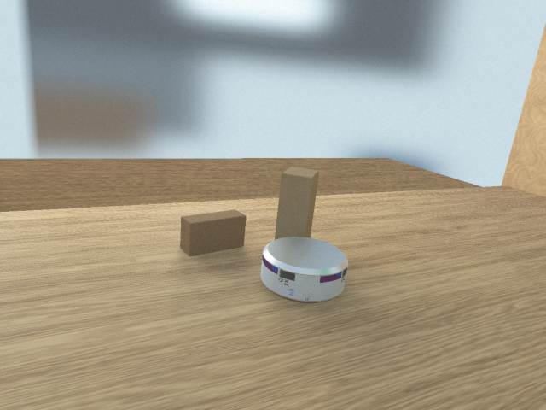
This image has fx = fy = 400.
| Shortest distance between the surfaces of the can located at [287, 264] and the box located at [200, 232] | 6.0 centimetres |
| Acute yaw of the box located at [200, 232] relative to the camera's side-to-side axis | 36 deg |
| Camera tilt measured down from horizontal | 17 deg |
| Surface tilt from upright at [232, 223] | 0 deg |
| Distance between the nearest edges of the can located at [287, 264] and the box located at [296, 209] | 1.0 centimetres |
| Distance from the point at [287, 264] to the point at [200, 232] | 12.1 centimetres |
